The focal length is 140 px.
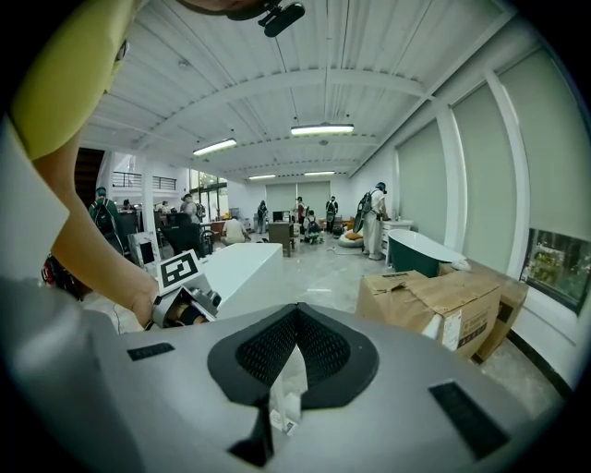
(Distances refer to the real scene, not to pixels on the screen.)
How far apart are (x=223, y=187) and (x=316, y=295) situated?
487.1cm

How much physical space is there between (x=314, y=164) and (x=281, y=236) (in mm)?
3095

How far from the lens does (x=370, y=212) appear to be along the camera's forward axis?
2.44 m

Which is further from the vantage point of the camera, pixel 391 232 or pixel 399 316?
pixel 391 232

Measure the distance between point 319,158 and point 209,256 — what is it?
14.428ft

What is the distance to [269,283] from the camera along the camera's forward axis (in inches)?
49.01

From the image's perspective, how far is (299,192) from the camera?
472.6 centimetres

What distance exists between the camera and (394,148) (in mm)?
2466

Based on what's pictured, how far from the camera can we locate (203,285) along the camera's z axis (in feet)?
0.57

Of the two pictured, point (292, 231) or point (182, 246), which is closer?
point (182, 246)

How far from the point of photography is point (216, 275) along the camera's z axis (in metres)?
0.92

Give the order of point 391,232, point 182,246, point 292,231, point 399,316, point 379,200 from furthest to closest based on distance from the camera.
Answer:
point 292,231
point 379,200
point 391,232
point 182,246
point 399,316

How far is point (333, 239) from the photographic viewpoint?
14.257 feet

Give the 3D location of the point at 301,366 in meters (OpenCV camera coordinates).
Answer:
(0.039, 0.922, 0.777)

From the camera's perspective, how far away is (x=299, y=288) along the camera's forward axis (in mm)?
1740

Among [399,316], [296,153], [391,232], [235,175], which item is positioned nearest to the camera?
[399,316]

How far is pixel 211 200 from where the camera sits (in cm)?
469.5

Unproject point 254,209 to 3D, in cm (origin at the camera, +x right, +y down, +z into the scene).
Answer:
(-146.7, -95.0, 477.0)

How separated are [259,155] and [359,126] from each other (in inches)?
112.75

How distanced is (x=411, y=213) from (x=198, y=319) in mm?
3233

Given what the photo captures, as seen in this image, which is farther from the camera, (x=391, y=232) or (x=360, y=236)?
(x=360, y=236)

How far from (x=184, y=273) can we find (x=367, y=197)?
2.81 meters

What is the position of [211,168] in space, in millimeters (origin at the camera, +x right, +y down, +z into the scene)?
(-2959, -2382, 4212)
